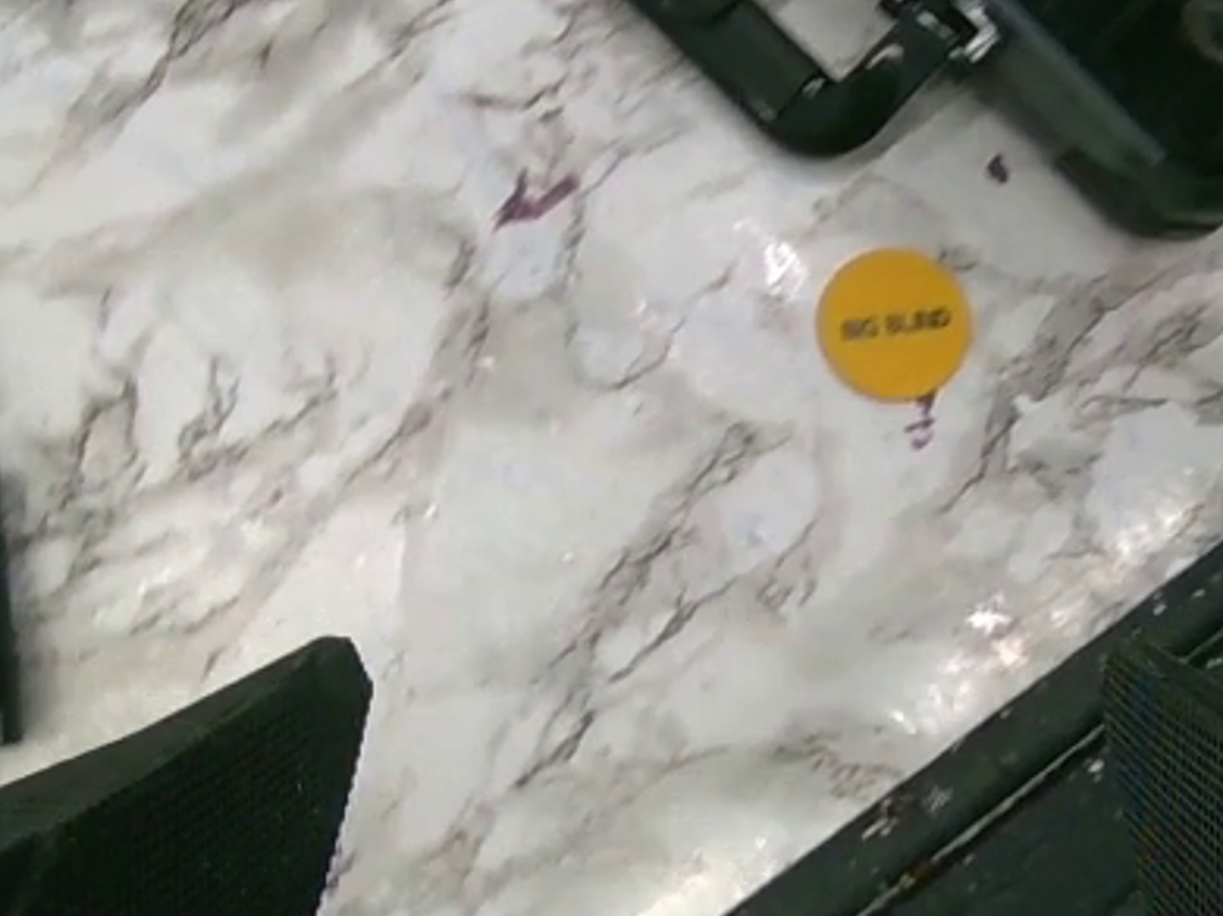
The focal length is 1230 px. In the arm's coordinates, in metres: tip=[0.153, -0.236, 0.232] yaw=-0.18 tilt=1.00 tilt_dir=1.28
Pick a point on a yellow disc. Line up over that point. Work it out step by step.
Yellow disc: pixel (892, 305)
Spot straight below the gripper: (642, 663)
Gap right in the picture ≈ 0.075 m
Gap up in the picture ≈ 0.110 m
Picture right, in the arm's axes = (cos(yaw), sin(yaw)) = (cos(-0.18), sin(-0.18)) = (0.984, -0.179)
Picture up, in the arm's axes = (-sin(yaw), cos(yaw)) = (0.179, 0.984)
Move = gap right · picture right + gap up · picture up = 0.075 · (0.984, -0.179) + 0.110 · (0.179, 0.984) = (0.093, 0.095) m
Goal = tip + move = (0.153, -0.236) + (0.093, 0.095) = (0.246, -0.141) m
Length of the move = √(0.093² + 0.095²) = 0.133 m
Lined up before moving (within 0.02 m)? 0.133 ≥ 0.02, so no
